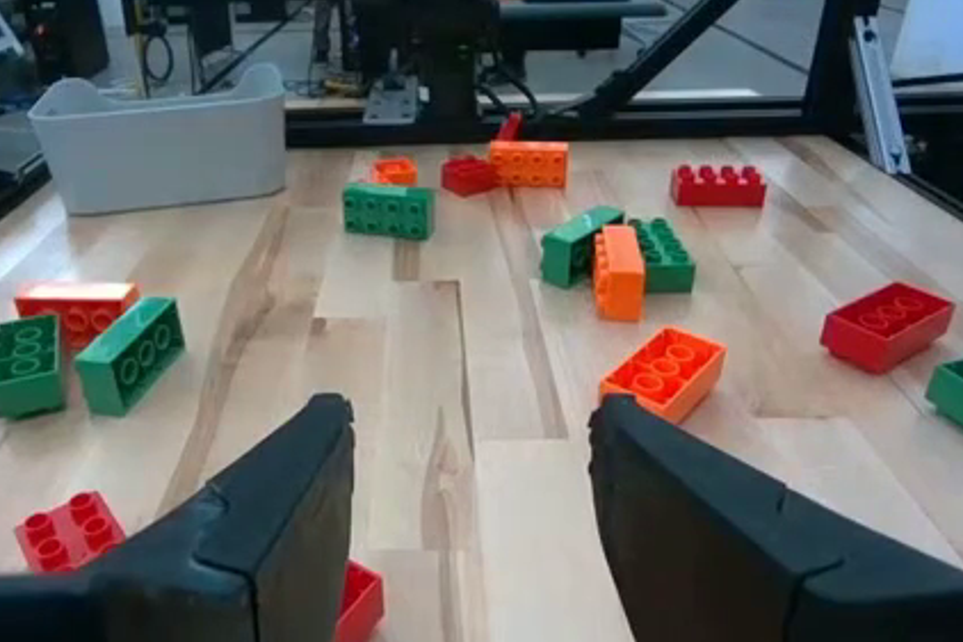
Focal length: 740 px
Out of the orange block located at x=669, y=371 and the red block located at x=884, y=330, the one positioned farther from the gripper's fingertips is the red block.
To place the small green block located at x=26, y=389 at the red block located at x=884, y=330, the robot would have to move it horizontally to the right in the image.
